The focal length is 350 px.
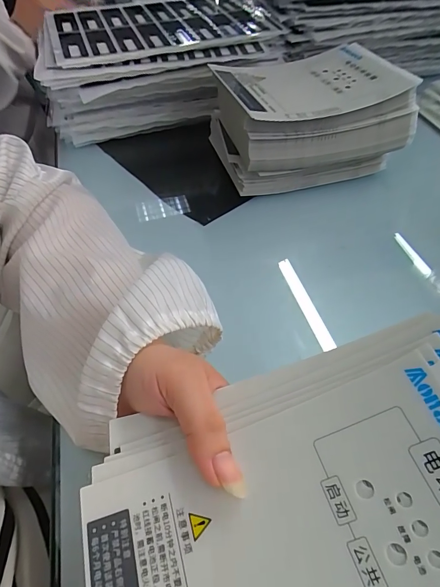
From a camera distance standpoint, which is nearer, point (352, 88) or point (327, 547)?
point (327, 547)

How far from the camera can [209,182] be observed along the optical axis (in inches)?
20.63

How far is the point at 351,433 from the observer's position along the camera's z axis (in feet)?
0.521

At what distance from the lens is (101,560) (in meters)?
0.156

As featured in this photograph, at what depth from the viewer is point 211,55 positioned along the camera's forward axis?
420 mm

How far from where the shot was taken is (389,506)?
142 mm

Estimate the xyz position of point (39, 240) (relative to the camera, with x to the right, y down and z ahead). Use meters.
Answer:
(-0.134, -0.039, 0.258)

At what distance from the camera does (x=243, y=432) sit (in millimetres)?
175

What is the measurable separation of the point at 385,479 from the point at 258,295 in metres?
0.355

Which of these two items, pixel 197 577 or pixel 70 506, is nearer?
pixel 197 577

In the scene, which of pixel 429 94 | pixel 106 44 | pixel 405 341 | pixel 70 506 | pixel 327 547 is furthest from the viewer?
pixel 429 94

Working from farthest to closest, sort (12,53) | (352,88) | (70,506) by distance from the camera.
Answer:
(12,53) > (352,88) > (70,506)

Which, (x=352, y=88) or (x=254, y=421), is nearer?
(x=254, y=421)

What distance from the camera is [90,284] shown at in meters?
0.244

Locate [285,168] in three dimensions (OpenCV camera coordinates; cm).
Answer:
(7.0, -13.2, 37.0)

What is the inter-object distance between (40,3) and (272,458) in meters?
0.789

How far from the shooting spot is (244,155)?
1.170 ft

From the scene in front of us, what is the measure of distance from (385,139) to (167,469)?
374 millimetres

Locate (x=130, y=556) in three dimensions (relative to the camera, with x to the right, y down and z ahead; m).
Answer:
(-0.040, 0.118, 0.157)

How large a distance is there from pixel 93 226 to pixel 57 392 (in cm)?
13.6

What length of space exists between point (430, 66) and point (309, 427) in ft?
2.127

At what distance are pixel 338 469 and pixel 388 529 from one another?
0.089ft

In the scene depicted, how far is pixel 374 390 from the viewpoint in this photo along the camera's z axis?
6.37 inches
